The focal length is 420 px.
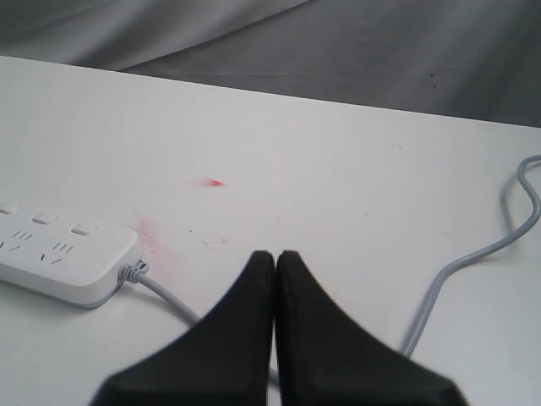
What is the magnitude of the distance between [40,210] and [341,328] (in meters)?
0.387

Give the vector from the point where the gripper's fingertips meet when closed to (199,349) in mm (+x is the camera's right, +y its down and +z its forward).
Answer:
(-13, -8, -54)

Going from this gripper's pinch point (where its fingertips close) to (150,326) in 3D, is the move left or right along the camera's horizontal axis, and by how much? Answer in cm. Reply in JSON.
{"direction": "left", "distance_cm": 9.0}

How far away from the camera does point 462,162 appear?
1.752ft

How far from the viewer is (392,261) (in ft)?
1.239

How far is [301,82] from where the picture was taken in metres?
1.268

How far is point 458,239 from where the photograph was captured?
1.332ft

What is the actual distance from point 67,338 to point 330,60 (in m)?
1.076

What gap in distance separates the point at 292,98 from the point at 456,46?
25.55 inches

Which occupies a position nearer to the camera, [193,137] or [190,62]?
[193,137]

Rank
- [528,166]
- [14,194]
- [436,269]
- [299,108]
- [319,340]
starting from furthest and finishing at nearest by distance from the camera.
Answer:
[299,108], [528,166], [14,194], [436,269], [319,340]

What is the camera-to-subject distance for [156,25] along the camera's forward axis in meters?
1.254

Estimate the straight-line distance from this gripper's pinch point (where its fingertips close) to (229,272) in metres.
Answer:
0.246

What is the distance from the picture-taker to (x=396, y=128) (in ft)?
2.038

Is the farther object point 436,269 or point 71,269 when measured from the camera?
point 436,269

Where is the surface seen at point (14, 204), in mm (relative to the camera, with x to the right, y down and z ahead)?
(-239, 16, 395)

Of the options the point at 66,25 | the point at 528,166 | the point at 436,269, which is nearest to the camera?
the point at 436,269

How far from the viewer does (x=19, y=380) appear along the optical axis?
276 mm

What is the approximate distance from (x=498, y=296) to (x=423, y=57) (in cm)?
95.3

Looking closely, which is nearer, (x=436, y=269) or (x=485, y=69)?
(x=436, y=269)

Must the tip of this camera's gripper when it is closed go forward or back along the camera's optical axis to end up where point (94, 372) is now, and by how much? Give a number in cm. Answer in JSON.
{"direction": "forward", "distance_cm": 16.2}

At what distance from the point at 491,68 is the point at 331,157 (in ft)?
2.737

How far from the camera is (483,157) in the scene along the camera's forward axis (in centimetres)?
54.9

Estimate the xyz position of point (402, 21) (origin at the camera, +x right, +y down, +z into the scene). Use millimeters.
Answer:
(354, -439, 1116)

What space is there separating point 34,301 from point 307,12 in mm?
1037

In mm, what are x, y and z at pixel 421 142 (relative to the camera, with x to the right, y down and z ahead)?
(212, -62, 584)

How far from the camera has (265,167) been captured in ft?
1.681
